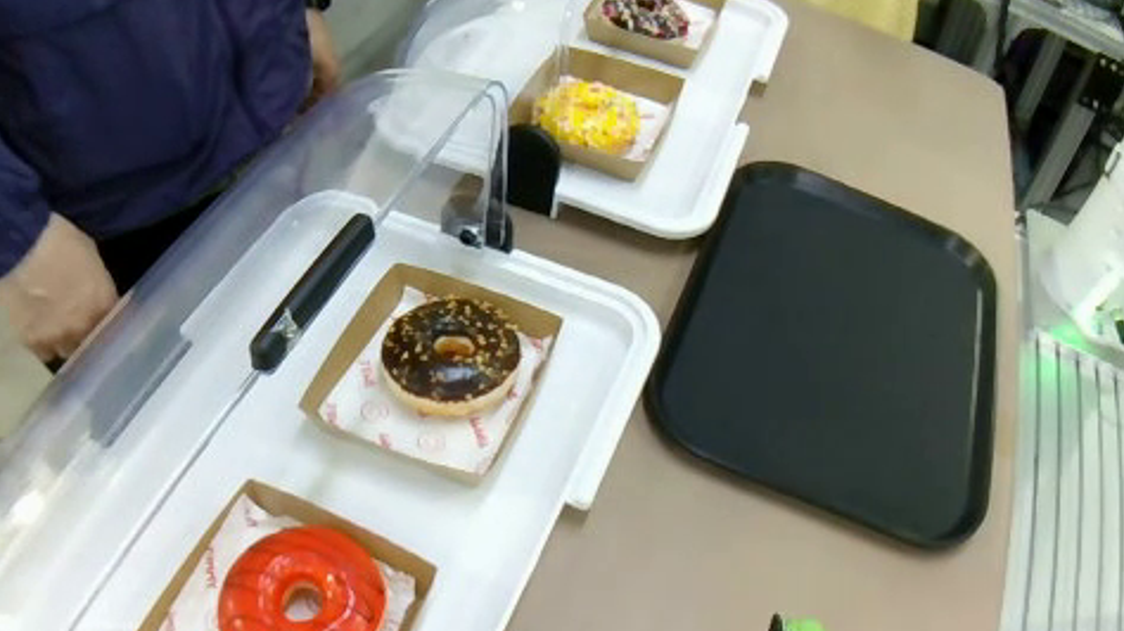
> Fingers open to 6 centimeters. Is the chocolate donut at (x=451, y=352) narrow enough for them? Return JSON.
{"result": false}
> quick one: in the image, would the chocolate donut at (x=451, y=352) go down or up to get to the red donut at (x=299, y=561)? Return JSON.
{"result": "down"}
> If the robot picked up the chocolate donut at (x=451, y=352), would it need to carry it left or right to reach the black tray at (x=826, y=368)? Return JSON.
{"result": "right"}
